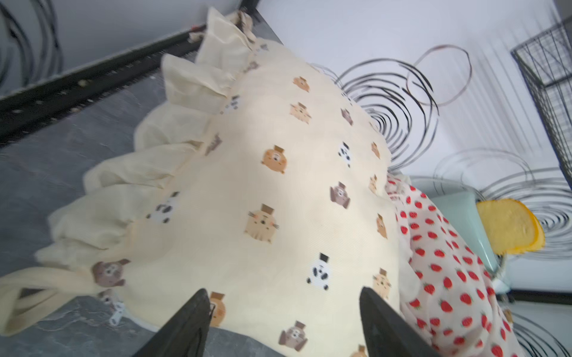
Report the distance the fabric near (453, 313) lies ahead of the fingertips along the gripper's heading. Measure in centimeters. About 13.6 centimeters along the axis.
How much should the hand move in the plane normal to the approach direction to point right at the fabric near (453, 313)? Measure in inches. Move the gripper 10.9 inches to the right and 9.4 inches down.
